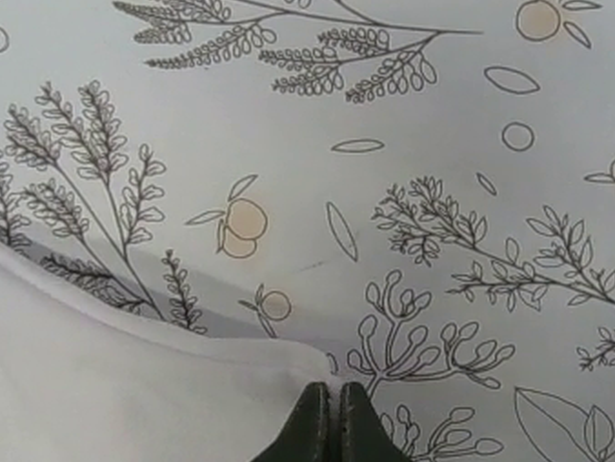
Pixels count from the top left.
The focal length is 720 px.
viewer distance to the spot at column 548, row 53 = 14.5 centimetres
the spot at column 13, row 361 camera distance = 17.8 centimetres
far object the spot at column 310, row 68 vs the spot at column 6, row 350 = the spot at column 6, row 350
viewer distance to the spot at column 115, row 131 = 16.5 centimetres
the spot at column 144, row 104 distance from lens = 16.3 centimetres
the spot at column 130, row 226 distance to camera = 16.7 centimetres
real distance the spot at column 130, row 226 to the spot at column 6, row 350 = 4.7 centimetres
